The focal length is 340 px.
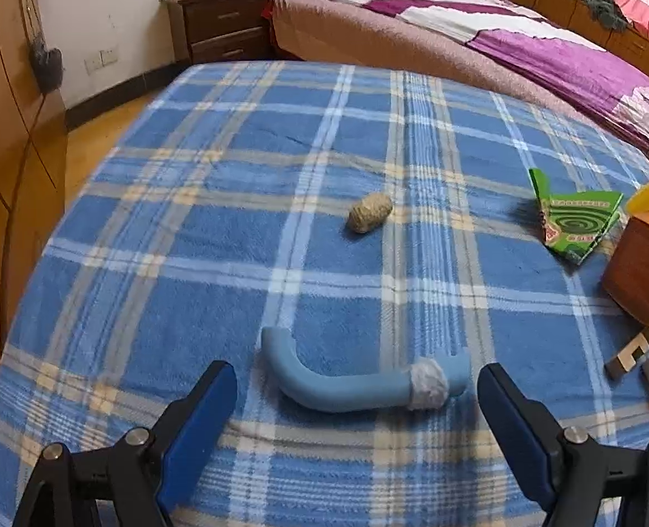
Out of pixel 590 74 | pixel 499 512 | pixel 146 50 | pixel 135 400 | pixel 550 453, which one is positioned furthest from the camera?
pixel 146 50

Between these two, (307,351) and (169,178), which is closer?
(307,351)

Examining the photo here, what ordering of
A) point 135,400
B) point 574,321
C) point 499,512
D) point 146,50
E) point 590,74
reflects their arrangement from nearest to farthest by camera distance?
point 499,512 → point 135,400 → point 574,321 → point 590,74 → point 146,50

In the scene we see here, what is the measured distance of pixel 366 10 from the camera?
0.924 m

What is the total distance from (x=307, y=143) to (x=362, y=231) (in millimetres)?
83

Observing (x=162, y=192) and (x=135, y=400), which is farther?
(x=162, y=192)

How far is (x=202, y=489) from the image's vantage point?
9.4cm

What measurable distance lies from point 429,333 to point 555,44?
1435 mm

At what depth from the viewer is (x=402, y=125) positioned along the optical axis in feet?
0.753

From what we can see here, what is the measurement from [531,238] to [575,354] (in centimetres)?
7.3

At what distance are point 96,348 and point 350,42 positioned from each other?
3.847 feet

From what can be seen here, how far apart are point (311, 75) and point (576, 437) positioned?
319 millimetres

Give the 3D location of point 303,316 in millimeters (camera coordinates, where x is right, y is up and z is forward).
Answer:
(-9, -21, 136)

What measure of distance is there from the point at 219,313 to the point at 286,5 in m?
1.505

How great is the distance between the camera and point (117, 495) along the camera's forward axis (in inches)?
1.96

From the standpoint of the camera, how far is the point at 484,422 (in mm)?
109

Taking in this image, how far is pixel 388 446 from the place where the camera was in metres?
0.106

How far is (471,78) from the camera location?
69.4cm

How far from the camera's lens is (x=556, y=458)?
0.056 m

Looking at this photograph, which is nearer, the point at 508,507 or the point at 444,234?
the point at 508,507

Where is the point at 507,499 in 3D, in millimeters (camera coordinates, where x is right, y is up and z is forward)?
(65, -88, 90)

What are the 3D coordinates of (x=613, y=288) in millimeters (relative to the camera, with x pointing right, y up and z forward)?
(164, -13, 142)

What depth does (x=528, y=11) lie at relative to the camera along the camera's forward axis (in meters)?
1.459
